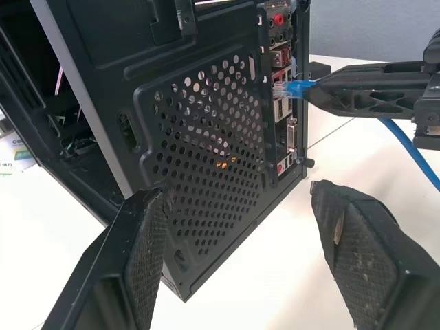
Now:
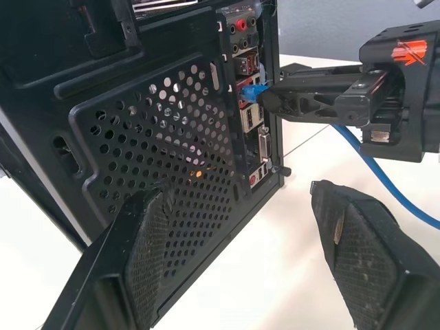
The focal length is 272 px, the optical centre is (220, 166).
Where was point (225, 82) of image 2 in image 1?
[261, 73]
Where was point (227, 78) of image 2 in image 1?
[263, 69]
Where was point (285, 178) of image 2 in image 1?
[308, 169]
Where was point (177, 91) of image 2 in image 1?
[220, 78]
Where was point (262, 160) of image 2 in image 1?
[288, 150]
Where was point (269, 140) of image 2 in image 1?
[296, 131]
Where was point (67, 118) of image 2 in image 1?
[132, 97]
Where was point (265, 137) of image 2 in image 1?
[293, 127]
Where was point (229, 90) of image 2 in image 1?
[264, 81]
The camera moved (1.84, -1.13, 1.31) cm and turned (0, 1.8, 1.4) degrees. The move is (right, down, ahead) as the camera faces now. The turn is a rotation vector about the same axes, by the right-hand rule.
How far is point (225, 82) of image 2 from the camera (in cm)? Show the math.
Same point in image 1: (261, 73)
Lens distortion: small
Without the rotation = (261, 73) rotated by (0, -1.8, -1.4) degrees = (250, 73)
Disparity in x = 250 - 225 = 25 px
Pixels from centre = 250 - 220 = 30 px
Depth = (focal length * move right - pixels from centre * move ahead) / disparity = (272 * 1.84 - 30 * 1.31) / 25 = (500.48 - 39.3) / 25 = 461.18 / 25 = 18.4 cm
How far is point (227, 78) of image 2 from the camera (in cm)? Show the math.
Same point in image 1: (263, 69)
Lens distortion: small
Without the rotation = (263, 69) rotated by (0, -1.8, -1.4) degrees = (252, 69)
Disparity in x = 252 - 227 = 25 px
Pixels from centre = 252 - 220 = 32 px
Depth = (focal length * move right - pixels from centre * move ahead) / disparity = (272 * 1.84 - 32 * 1.31) / 25 = (500.48 - 41.92) / 25 = 458.56 / 25 = 18.3 cm
